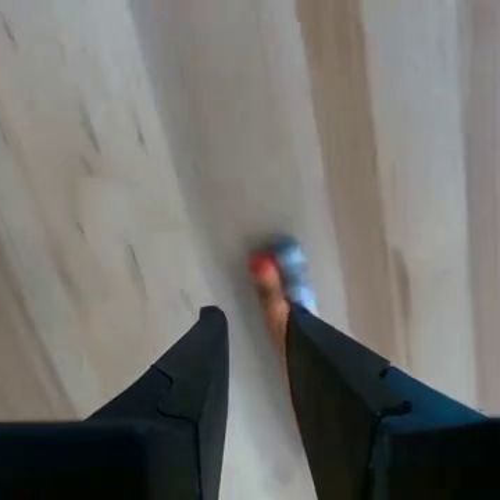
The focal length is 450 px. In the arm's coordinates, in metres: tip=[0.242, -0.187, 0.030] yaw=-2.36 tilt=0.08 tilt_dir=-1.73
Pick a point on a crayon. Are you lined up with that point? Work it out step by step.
Crayon: at (275, 272)
Where the gripper would land: (245, 270)
Gap right in the picture ≈ 0.009 m
Gap up in the picture ≈ 0.001 m
Picture right, in the arm's axes = (cos(yaw), sin(yaw)) = (cos(-2.36), sin(-2.36)) = (-0.710, -0.704)
Picture up, in the arm's axes = (-sin(yaw), cos(yaw)) = (0.704, -0.710)
Move = gap right × picture right + gap up × picture up = 0.009 × (-0.710, -0.704) + 0.001 × (0.704, -0.710) = (-0.006, -0.007) m
New position = tip + move = (0.242, -0.187) + (-0.006, -0.007) = (0.236, -0.194) m
Distance to move = √((-0.006)² + (-0.007)²) = 0.009 m
Lined up (within 0.02 m)? 0.009 < 0.02, so yes
